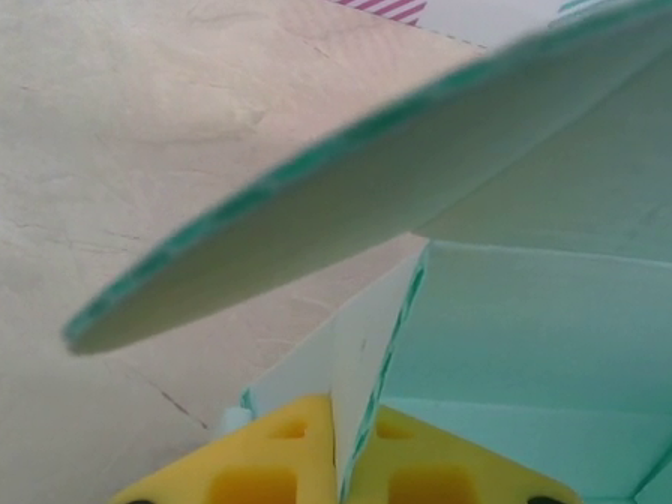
**Question:** Check if the spot at pixel (383, 462) is closer to camera than the spot at pixel (378, 41).
1. Yes
2. No
**Answer:** 1. Yes

**Question:** At what distance from the camera does the spot at pixel (410, 62) appear?
1. 33 centimetres
2. 152 centimetres
3. 71 centimetres
**Answer:** 1. 33 centimetres

**Question:** Could you work out the distance between the spot at pixel (341, 450) and the spot at pixel (410, 62)?
1. 30 centimetres
2. 14 centimetres
**Answer:** 1. 30 centimetres

**Question:** Does the camera see the spot at pixel (341, 116) from a shorter distance than the spot at pixel (141, 488)?
1. No
2. Yes
**Answer:** 1. No

**Question:** I'd like to know the distance between the spot at pixel (141, 488) and the spot at pixel (341, 116).
1. 17 centimetres
2. 12 centimetres
3. 33 centimetres
4. 24 centimetres
**Answer:** 4. 24 centimetres

